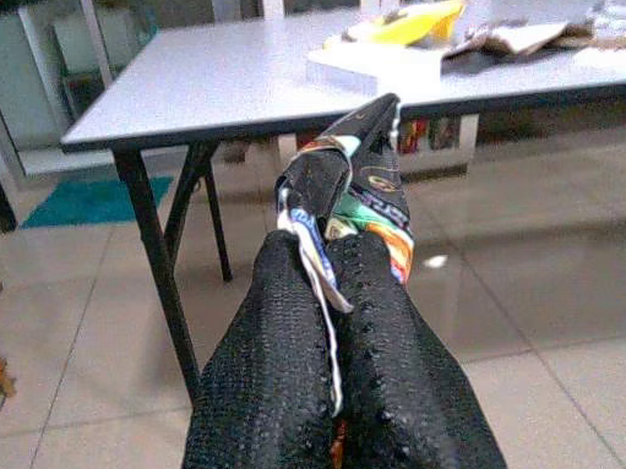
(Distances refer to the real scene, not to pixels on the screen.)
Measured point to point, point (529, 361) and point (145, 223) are 921 mm apart.
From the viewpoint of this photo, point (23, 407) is 1120 mm away.
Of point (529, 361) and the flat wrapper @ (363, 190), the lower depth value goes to the flat wrapper @ (363, 190).
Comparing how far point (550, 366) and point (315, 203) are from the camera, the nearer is point (315, 203).
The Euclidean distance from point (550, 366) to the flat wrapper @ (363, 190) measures 1190 mm.
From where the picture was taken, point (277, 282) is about 71 mm away.
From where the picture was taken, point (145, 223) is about 703 mm away.
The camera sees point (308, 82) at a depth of 686 mm.
